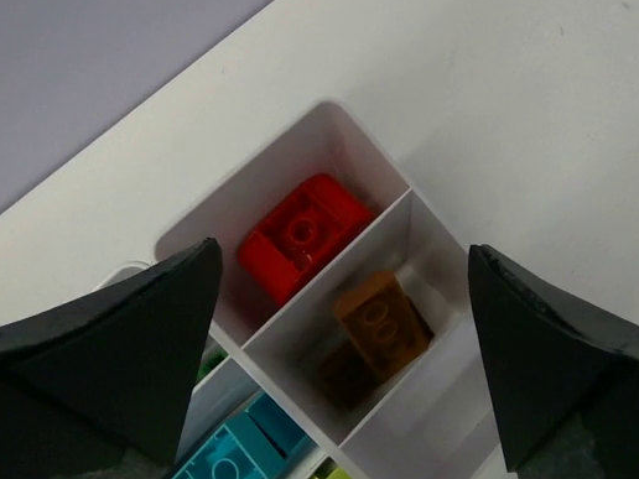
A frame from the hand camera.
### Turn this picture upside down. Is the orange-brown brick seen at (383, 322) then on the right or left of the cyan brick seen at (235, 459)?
Left

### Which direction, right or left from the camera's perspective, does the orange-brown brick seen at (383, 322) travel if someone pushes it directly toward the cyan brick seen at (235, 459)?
Left

